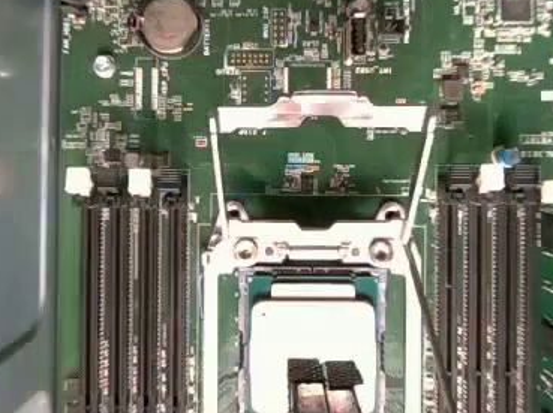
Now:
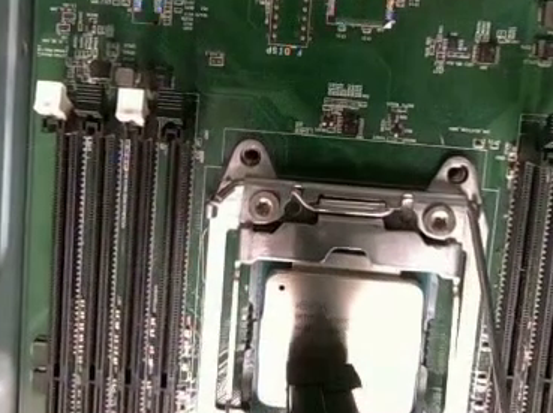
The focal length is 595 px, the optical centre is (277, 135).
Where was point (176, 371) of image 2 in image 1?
[184, 394]
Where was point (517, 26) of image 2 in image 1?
[425, 100]
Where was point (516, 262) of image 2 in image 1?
[444, 281]
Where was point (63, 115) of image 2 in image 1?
[87, 193]
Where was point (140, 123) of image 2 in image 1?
[146, 194]
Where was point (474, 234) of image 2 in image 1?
[410, 261]
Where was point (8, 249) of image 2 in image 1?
[45, 302]
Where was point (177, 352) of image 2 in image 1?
[184, 378]
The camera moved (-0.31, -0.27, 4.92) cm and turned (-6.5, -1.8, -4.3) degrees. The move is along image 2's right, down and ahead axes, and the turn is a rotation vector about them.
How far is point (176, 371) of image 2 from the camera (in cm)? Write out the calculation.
Match in image 1: (184, 394)
Lens distortion: small
With the camera's turn undone = (184, 394) rotated by (6.5, 1.8, 4.3) degrees = (191, 310)
Shift in y = 310 - 371 = -61 px
Pixels from centre = 310 - 135 = 175 px
Depth = (focal length · move down - pixels from centre · move ahead) / shift = (595 · (-0.27) - 175 · 4.92) / (-61) = (-160.65 - 861) / (-61) = -1021.65 / (-61) = 16.7 cm
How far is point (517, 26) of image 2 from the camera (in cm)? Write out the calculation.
Match in image 1: (425, 100)
Lens distortion: small
With the camera's turn undone = (425, 100) rotated by (6.5, 1.8, 4.3) degrees = (452, 43)
Shift in x = 452 - 517 = -65 px
Pixels from centre = 452 - 277 = 175 px
Depth = (focal length · move right - pixels from centre · move ahead) / shift = (595 · (-0.31) - 175 · 4.92) / (-65) = (-184.45 - 861) / (-65) = -1045.45 / (-65) = 16.1 cm
